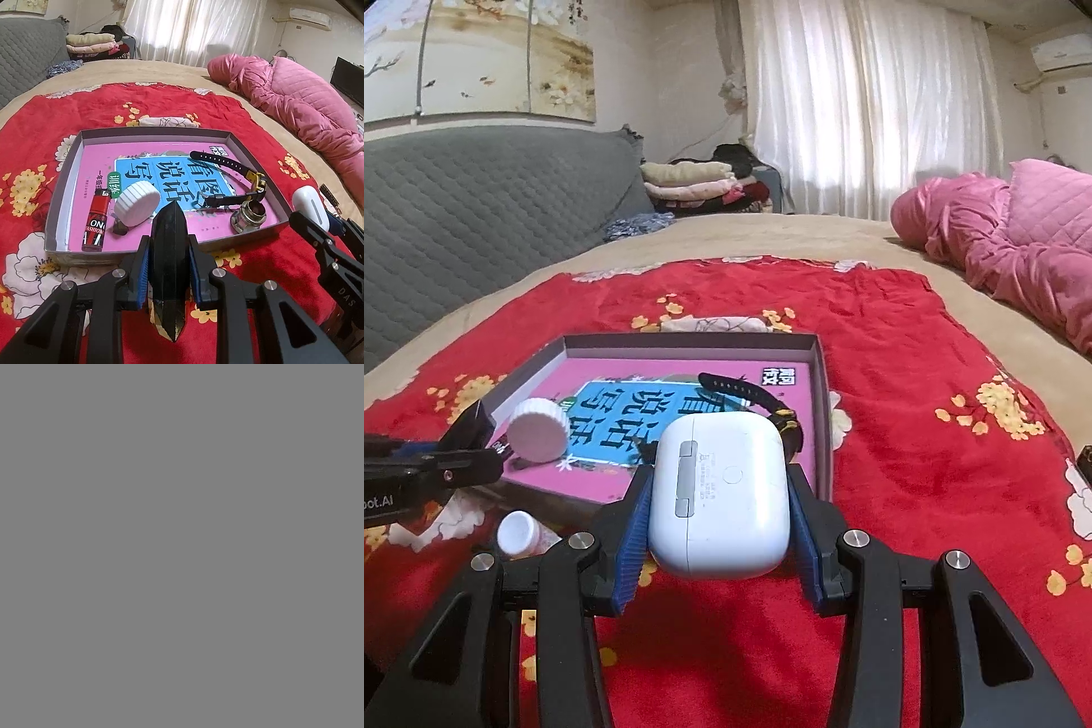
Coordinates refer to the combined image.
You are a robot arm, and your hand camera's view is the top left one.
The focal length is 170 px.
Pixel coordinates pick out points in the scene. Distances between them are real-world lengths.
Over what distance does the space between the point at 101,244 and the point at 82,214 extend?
5.4cm

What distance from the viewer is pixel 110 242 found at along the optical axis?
0.164 metres

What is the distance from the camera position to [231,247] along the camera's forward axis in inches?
7.69

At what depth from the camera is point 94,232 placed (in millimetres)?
155

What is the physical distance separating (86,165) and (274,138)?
55.0 centimetres

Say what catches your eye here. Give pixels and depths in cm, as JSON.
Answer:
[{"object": "tan bed", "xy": [251, 108], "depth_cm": 71.7}]

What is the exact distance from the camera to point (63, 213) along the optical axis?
6.54 inches

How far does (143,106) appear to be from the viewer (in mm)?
406

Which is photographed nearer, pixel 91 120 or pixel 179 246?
pixel 179 246

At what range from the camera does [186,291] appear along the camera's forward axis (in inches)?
3.29

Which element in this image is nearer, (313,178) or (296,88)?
(313,178)

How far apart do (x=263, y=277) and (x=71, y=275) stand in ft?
0.732

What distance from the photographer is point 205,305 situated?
0.199ft

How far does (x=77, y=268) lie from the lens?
137 millimetres

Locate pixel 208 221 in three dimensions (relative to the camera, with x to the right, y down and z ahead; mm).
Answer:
(33, 49, 211)

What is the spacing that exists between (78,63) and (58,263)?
1.561 metres

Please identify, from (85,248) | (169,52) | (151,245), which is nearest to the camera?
(151,245)

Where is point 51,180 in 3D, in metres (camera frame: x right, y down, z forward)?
(-0.199, -0.008, 0.208)
